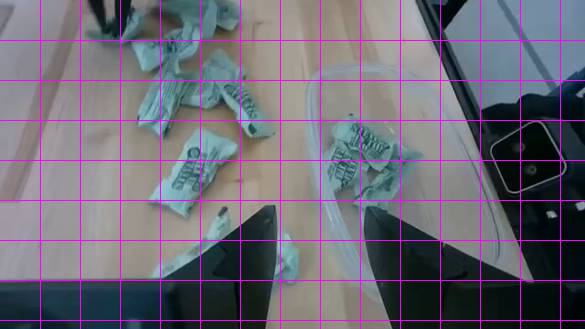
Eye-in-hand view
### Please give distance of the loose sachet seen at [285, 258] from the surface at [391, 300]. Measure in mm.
About 91mm apart.

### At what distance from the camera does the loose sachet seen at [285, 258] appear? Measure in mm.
Maybe 168mm.

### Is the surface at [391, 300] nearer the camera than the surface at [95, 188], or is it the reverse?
Going with the surface at [391, 300].

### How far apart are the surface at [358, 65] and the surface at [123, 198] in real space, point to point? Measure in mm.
My estimate is 213mm.

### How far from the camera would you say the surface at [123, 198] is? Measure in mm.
Maybe 172mm.

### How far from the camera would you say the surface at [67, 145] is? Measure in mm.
The depth is 179mm.

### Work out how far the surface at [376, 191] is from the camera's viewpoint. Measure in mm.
I'd say 195mm.

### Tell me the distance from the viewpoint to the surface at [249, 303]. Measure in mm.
I'd say 68mm.

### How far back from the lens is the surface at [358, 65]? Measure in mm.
The surface at [358, 65] sits about 265mm away.

